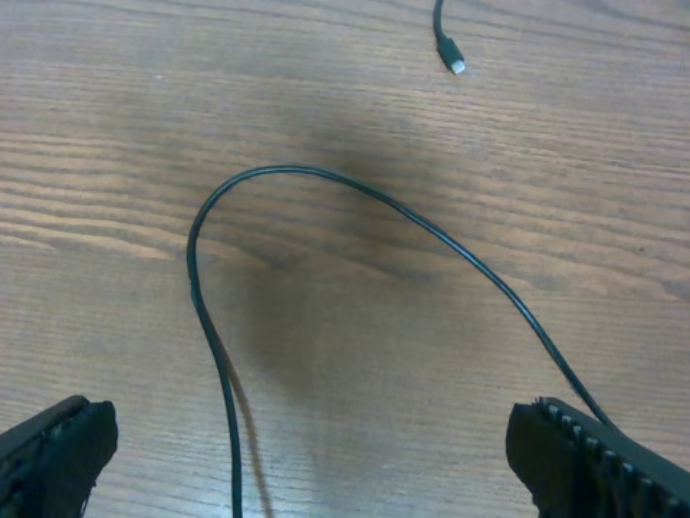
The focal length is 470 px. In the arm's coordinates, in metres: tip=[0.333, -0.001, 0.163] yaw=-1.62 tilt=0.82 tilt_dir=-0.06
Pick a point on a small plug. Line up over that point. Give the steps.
Small plug: at (450, 56)
Where the gripper would land: (308, 431)
Offset right in the picture ≈ 0.097 m
Offset up in the picture ≈ 0.252 m
Picture right, in the arm's axes = (cos(yaw), sin(yaw)) = (cos(-1.62), sin(-1.62)) = (-0.049, -0.999)
Picture up, in the arm's axes = (-sin(yaw), cos(yaw)) = (0.999, -0.049)
Move = offset right * picture right + offset up * picture up = 0.097 * (-0.049, -0.999) + 0.252 * (0.999, -0.049) = (0.247, -0.109) m
Goal = tip + move = (0.333, -0.001) + (0.247, -0.109) = (0.580, -0.110) m
Distance to move = sqrt(0.247^2 + (-0.109)^2) = 0.270 m
Lined up before the move (within 0.02 m)? 0.270 >= 0.02, so no
